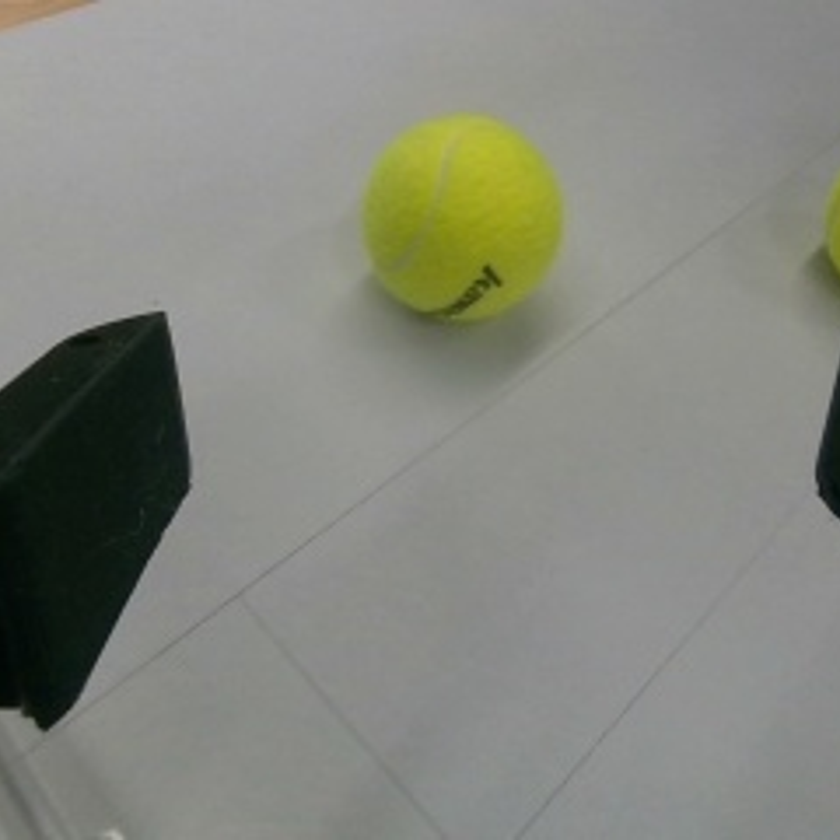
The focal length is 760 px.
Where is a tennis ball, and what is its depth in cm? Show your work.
Pixel: (463, 204)
Edges: (463, 117), (463, 320)
Size in the image = 320 - 117 = 203 px
Physical size ≈ 6.2 cm
Depth = focal length * physical size / size in the image = 760 * 6.2 / 203 = 23.2 cm
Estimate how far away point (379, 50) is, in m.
0.370
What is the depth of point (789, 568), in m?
0.228
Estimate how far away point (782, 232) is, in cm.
32.2
